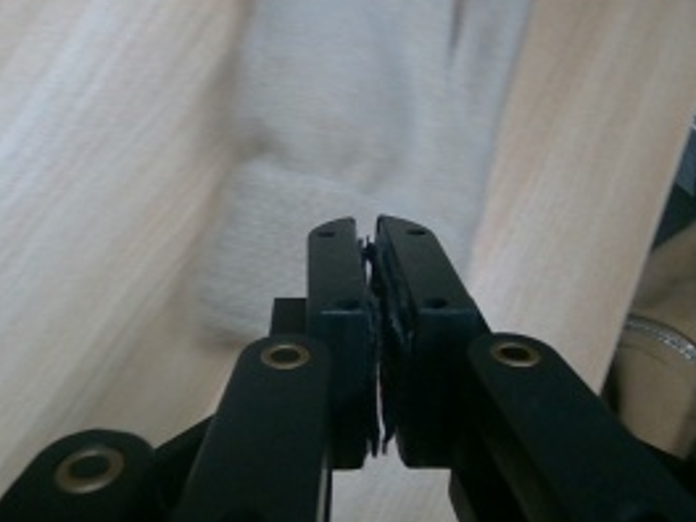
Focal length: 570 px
Q: how much further is the point at (101, 88) than the point at (251, 423) from the cam
A: That's about 10.5 cm.
Q: Is distance camera to the glove at (349, 119) smaller than 30 cm? (yes/no)
A: yes
Q: In terms of distance to the camera, which is greater: the point at (83, 243) or the point at (573, 296)?
A: The point at (573, 296) lies farther out.
Q: Is the point at (475, 212) farther from the camera than the point at (402, 507), or is it the other way around?
A: That would be the point at (475, 212).
Q: Say the depth of the point at (54, 299).
A: About 14.8 cm from the camera.
